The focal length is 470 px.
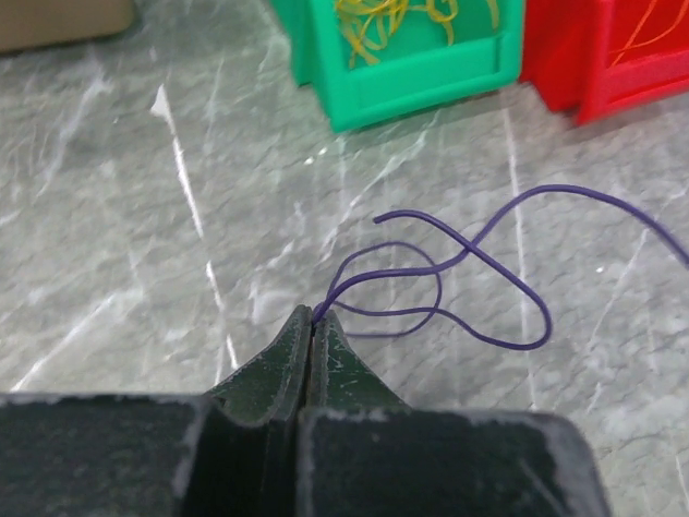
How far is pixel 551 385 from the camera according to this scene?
0.24 meters

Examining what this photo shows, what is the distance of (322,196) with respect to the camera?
264 mm

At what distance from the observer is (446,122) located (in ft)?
0.97

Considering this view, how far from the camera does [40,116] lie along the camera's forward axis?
0.26m

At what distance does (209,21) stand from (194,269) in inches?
6.62

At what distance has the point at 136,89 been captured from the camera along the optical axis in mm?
271

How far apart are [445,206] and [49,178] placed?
21.6cm

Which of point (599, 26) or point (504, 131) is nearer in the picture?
point (599, 26)

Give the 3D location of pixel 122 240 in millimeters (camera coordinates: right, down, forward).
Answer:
(-113, -9, 238)

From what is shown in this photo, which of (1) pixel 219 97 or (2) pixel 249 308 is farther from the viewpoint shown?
(1) pixel 219 97

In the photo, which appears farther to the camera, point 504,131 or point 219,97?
point 504,131

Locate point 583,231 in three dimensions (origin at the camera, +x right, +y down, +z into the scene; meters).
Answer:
(0.143, -0.016, 0.282)

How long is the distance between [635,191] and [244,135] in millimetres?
245

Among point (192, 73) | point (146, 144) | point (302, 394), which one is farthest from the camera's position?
point (192, 73)

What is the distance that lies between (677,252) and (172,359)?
0.30 m

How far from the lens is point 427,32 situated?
30.9 centimetres

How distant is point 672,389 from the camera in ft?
0.83

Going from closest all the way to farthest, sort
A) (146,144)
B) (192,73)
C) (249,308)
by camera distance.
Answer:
(249,308)
(146,144)
(192,73)

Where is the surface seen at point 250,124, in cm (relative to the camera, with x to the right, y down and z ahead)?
(-5.5, -7.8, 27.4)

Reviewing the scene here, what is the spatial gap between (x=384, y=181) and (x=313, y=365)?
0.627 feet

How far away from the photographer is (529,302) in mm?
259

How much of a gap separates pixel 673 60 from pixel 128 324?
1.128 ft

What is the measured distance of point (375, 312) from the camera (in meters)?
0.24
